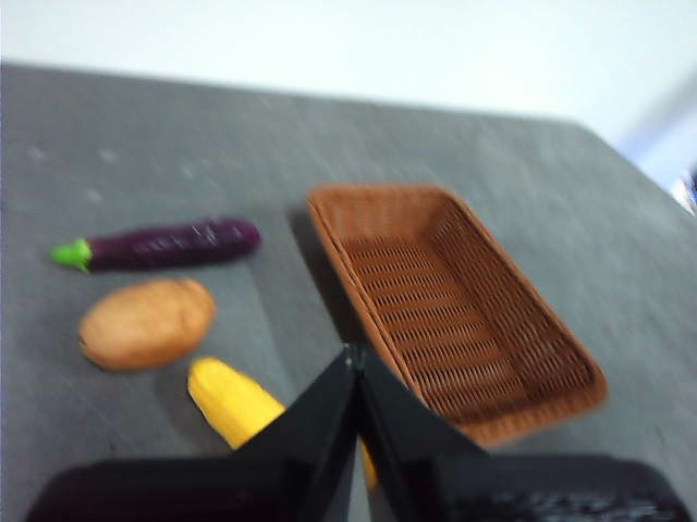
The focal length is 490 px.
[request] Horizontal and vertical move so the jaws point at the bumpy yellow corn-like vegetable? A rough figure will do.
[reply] Roughly 8 cm to the left and 13 cm down.
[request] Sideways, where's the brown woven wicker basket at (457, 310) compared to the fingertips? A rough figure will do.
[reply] Roughly 11 cm to the right for the brown woven wicker basket.
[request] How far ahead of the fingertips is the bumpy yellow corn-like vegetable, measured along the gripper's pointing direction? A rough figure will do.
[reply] Something like 17 cm.
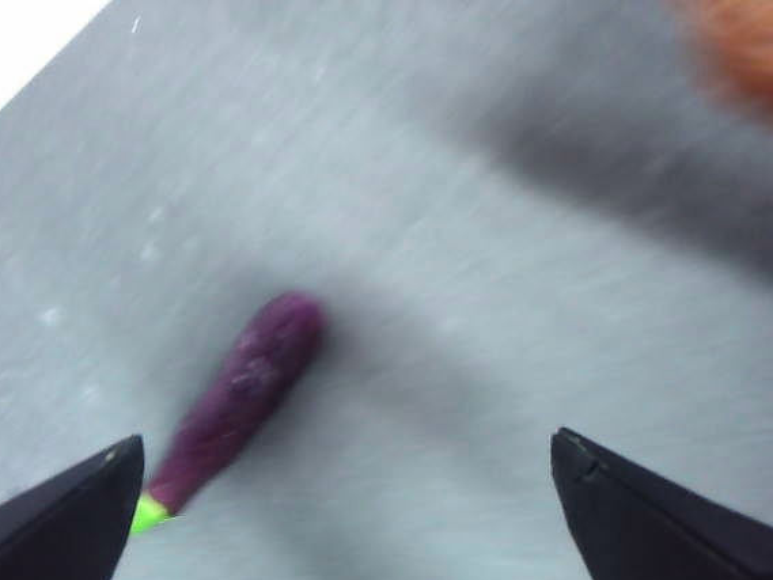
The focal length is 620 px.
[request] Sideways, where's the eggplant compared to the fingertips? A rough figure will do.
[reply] Roughly 6 cm to the left for the eggplant.
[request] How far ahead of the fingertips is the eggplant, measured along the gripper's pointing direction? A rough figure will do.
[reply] Something like 19 cm.
